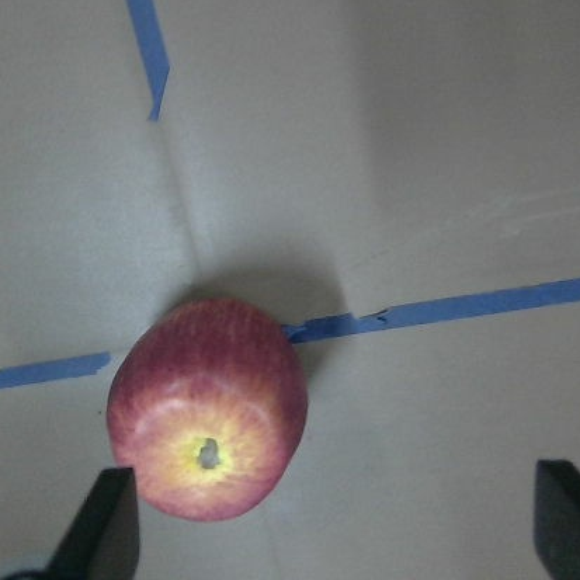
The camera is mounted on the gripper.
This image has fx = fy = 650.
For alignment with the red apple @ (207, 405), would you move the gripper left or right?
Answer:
Left.
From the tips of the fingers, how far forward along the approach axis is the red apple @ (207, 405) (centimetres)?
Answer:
6.6 cm.
